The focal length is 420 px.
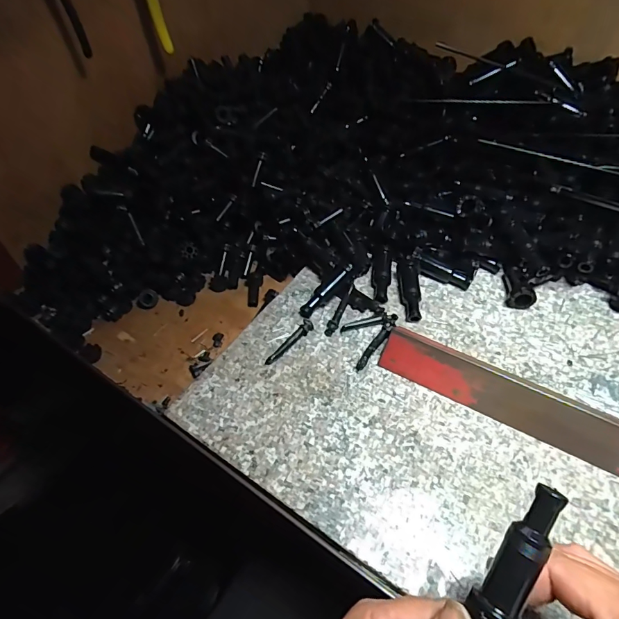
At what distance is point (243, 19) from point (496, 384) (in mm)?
543

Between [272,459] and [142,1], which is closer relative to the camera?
[272,459]

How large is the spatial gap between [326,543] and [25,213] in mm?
502

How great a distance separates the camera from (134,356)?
0.422 meters

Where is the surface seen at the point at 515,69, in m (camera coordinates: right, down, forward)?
(0.257, -0.300, 0.523)

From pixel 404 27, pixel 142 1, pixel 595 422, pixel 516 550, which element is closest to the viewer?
pixel 516 550

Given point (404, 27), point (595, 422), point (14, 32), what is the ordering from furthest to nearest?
point (404, 27) → point (14, 32) → point (595, 422)

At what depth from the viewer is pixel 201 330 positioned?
1.434 feet

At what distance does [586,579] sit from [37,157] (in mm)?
630

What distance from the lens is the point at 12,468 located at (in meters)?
1.152

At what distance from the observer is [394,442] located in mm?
332

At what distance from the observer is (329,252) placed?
1.488 feet

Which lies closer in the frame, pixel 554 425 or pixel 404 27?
pixel 554 425

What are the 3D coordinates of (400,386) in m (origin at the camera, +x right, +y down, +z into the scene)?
(0.079, 0.067, 0.365)

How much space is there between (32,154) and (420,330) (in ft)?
1.608

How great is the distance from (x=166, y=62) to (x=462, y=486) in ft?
1.755

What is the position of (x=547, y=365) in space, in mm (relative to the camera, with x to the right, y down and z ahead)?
(215, 50, 378)

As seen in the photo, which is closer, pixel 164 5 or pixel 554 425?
pixel 554 425

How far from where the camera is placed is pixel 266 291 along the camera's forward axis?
46.6 centimetres

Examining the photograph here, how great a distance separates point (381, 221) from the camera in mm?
490

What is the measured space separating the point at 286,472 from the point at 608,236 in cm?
38.1

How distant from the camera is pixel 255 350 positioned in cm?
39.1
